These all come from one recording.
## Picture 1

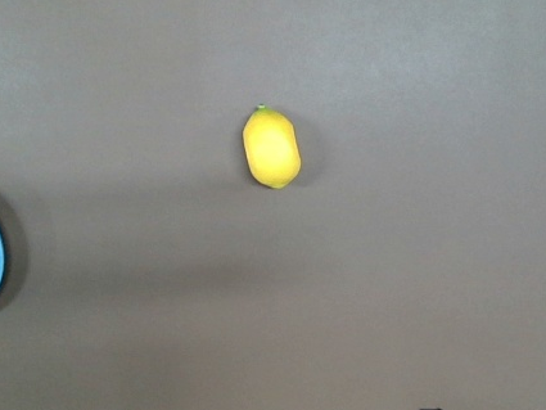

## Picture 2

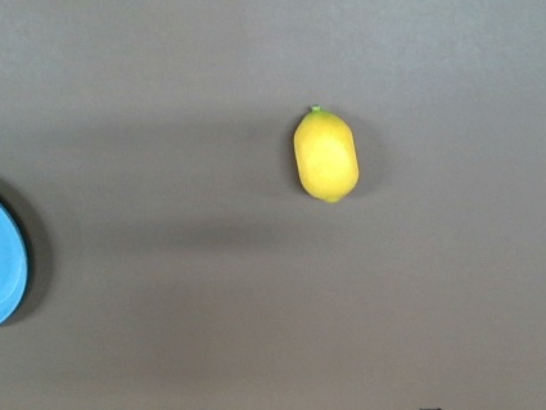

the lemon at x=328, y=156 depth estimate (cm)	45.4
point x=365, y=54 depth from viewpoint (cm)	48.4
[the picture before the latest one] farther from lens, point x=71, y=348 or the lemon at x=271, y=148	point x=71, y=348
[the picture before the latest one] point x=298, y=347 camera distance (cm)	63.5
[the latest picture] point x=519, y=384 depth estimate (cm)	55.5
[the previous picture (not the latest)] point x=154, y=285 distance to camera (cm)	63.1
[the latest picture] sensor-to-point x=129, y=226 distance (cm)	55.7
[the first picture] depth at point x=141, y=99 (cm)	59.0
